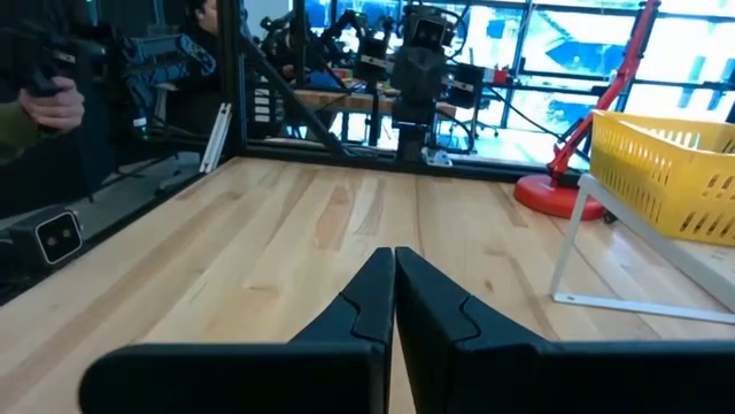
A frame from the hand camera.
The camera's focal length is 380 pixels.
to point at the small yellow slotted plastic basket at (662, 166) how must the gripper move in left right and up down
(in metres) Right 0.165 m, up 0.001 m
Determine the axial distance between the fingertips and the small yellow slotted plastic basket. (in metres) 0.119 m
